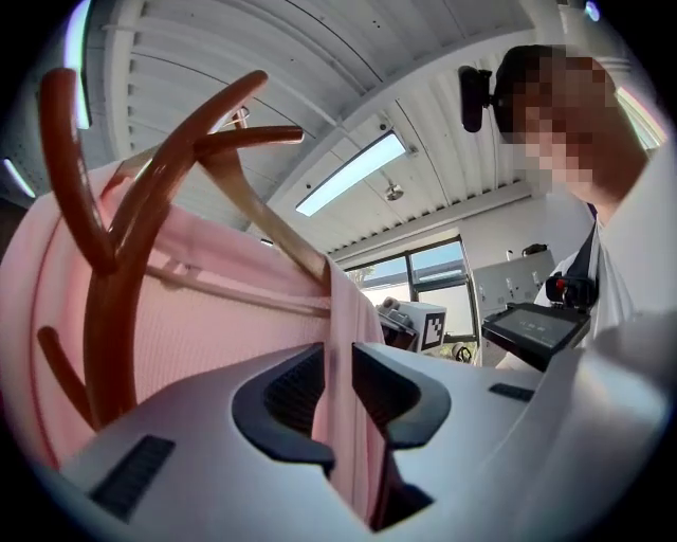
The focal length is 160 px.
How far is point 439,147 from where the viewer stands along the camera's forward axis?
1.158 m

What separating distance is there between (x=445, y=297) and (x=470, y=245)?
0.844 meters

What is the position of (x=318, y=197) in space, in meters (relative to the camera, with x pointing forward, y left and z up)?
(1.437, 0.159, 0.674)

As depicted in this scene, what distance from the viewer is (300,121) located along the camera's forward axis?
1019 millimetres

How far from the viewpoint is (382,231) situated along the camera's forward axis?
8.893ft

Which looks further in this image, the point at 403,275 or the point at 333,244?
the point at 333,244

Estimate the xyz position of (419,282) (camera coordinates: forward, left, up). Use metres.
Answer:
(2.466, -1.382, -0.224)

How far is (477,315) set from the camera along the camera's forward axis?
1.687m

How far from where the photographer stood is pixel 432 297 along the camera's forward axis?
225.2 cm

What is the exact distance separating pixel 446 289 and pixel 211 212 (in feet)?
12.309

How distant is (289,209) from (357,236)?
4.368 ft

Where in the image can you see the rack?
[127,265]

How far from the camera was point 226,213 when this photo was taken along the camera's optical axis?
2.074 metres

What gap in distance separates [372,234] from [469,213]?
1574mm

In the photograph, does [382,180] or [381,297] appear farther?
[381,297]

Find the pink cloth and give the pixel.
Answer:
(211,340)

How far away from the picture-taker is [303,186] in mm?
1746

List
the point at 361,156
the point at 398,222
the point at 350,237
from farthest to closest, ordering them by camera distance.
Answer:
the point at 350,237 > the point at 398,222 > the point at 361,156

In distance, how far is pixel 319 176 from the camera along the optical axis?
63.26 inches
